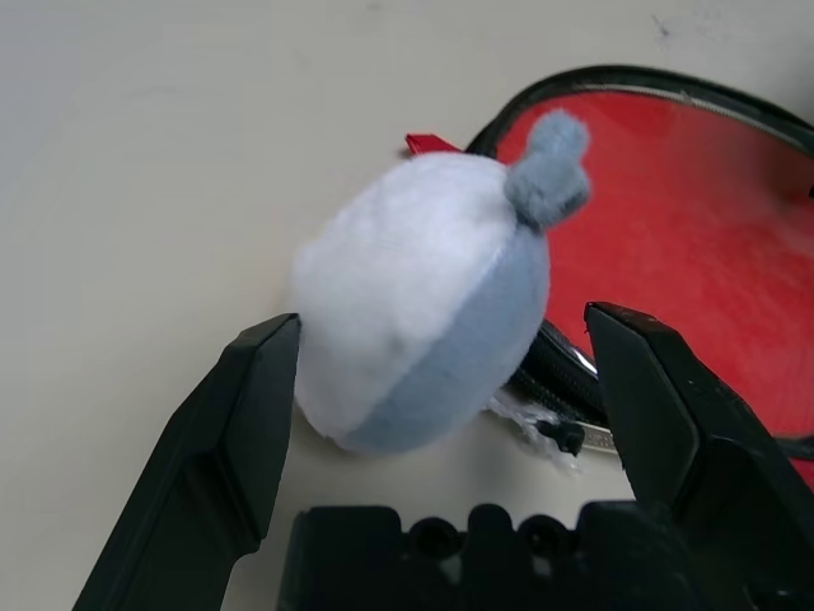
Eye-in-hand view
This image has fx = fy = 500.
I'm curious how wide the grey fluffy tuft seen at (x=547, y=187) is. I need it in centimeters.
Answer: approximately 1.6cm
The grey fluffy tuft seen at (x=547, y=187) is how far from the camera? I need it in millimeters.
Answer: approximately 105mm
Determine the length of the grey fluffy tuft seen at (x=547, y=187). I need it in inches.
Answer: approximately 1.0in
